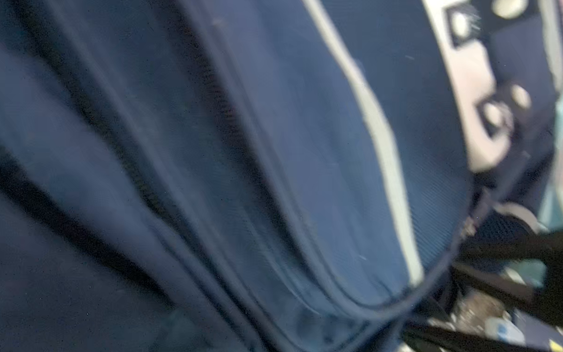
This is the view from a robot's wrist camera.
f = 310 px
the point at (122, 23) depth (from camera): 7.4 cm.
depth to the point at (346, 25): 13.4 cm.
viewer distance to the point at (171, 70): 8.1 cm.
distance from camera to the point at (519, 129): 21.7 cm.
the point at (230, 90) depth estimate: 8.3 cm.
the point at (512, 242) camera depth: 20.6 cm.
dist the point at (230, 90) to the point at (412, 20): 11.3 cm.
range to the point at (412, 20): 15.8 cm.
